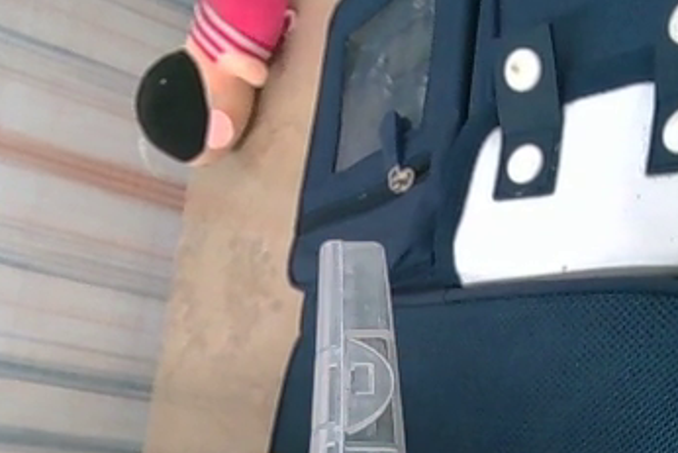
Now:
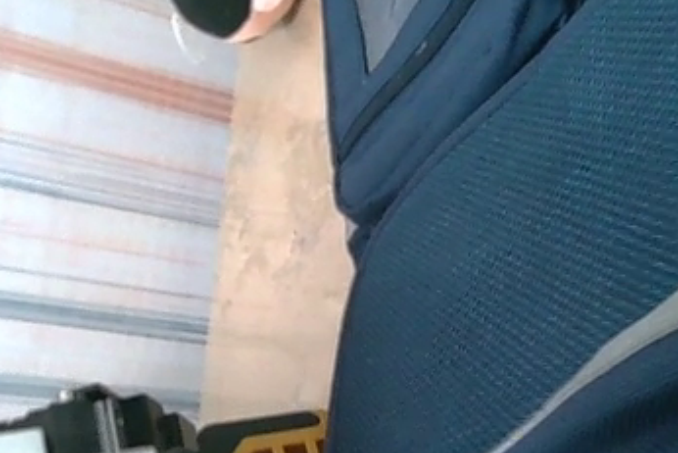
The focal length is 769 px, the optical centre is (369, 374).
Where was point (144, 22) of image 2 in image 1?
[111, 123]
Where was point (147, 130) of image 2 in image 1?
[109, 214]
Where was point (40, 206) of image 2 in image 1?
[11, 277]
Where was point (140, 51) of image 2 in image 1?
[107, 147]
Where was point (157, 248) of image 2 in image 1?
[111, 315]
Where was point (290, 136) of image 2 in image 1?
[232, 245]
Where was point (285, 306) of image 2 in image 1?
[219, 386]
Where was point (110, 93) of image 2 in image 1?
[79, 181]
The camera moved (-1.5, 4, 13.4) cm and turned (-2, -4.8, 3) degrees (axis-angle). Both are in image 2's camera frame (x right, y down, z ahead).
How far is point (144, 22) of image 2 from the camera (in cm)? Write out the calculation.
Match in image 1: (111, 123)
Lens distortion: small
Without the rotation = (111, 123) rotated by (2, 4.8, -3) degrees = (165, 112)
Parallax in y = 112 − 22 = 90 px
Pixels from centre = 112 − 374 = -262 px
Depth = (focal length × move down − pixels from centre × move ahead) ÷ parallax = (769 × 4 − (-262) × 13.4) ÷ 90 = (3076 − (-3510.8)) ÷ 90 = 6586.8 ÷ 90 = 73.2 cm
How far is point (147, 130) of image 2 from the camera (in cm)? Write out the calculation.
Match in image 1: (109, 214)
Lens distortion: small
Without the rotation = (109, 214) rotated by (2, 4.8, -3) degrees = (169, 202)
Parallax in y = 202 − 130 = 72 px
Pixels from centre = 202 − 374 = -172 px
Depth = (focal length × move down − pixels from centre × move ahead) ÷ parallax = (769 × 4 − (-172) × 13.4) ÷ 72 = (3076 − (-2304.8)) ÷ 72 = 5380.8 ÷ 72 = 74.7 cm
